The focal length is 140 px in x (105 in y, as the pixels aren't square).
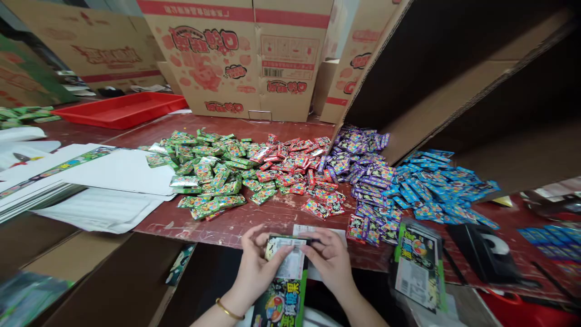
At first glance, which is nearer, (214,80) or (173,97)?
(214,80)

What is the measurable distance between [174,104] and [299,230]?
1.255m

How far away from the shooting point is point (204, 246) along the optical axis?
2.332ft

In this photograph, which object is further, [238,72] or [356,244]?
[238,72]

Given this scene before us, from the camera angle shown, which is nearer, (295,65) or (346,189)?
(346,189)

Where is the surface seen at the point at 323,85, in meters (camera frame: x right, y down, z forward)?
(0.209, -0.620, 0.874)

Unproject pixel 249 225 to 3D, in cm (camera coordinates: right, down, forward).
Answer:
(-11.4, 23.9, 40.7)

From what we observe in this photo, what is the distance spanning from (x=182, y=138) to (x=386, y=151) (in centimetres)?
85.5

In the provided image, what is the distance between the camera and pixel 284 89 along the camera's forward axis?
2.595 feet

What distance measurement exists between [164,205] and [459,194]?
0.928m

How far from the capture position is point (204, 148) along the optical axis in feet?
1.706

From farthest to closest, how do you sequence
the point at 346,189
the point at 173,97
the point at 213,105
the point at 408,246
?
the point at 173,97 → the point at 213,105 → the point at 346,189 → the point at 408,246

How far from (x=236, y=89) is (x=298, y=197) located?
828mm

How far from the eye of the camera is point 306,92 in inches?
31.91

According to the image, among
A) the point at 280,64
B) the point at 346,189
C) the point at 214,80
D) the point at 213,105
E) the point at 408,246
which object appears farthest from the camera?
the point at 213,105

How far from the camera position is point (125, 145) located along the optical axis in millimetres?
671

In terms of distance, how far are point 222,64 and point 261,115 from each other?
357 mm

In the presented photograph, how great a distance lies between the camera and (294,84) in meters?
0.769

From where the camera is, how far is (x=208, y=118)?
3.143 feet

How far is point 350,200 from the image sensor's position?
0.490 meters

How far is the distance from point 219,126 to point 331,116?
0.707 meters

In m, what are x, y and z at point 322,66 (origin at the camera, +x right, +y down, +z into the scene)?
(0.193, -0.744, 0.840)

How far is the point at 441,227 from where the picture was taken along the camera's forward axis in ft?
1.508
